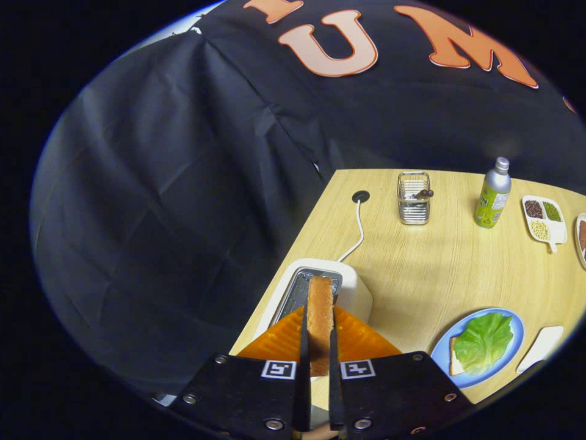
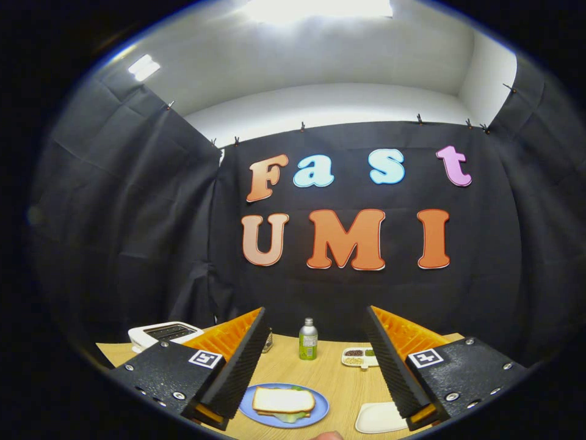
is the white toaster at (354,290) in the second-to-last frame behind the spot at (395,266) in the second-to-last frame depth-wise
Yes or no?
No
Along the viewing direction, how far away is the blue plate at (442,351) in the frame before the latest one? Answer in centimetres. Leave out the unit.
19.6
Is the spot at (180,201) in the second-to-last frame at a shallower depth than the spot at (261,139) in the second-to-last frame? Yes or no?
Yes
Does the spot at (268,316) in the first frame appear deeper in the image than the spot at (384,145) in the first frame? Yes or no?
No
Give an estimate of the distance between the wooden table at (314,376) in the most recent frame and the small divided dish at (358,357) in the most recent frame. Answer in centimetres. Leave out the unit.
18.9
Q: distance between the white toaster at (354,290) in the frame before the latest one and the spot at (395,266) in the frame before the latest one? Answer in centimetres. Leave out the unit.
20.0
